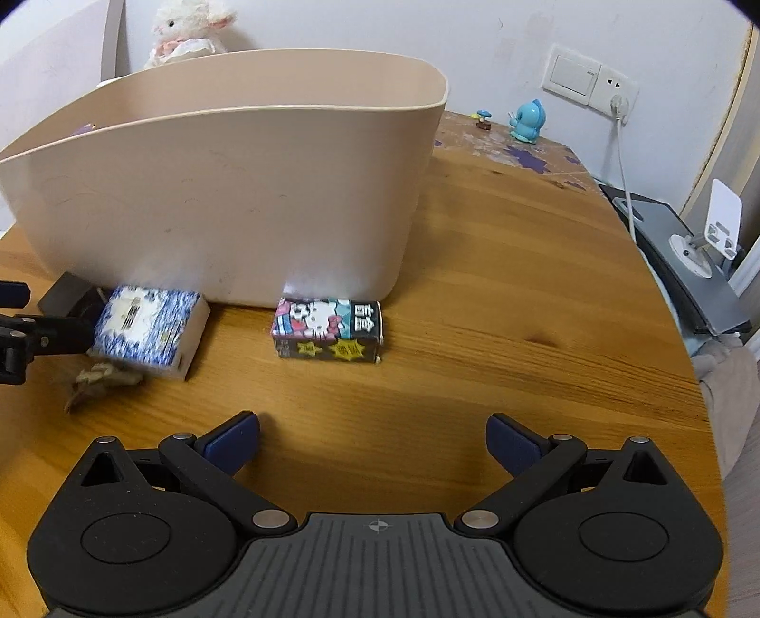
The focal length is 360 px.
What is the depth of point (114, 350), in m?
0.14
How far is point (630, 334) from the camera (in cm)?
21.4
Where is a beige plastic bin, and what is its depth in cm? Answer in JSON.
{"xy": [243, 177], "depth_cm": 11.3}
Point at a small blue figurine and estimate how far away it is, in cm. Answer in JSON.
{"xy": [528, 121], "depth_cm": 41.3}
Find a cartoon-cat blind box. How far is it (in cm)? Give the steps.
Position in the image: (326, 329)
Edges: (272, 326), (382, 332)
Span in the image = sqrt((382 - 272)^2 + (332 - 326)^2) = 110 px
Actual span: about 5.0 cm
Depth = focal length * actual span / span in the image = 360 * 5.0 / 110 = 16.4 cm
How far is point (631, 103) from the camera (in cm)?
38.7
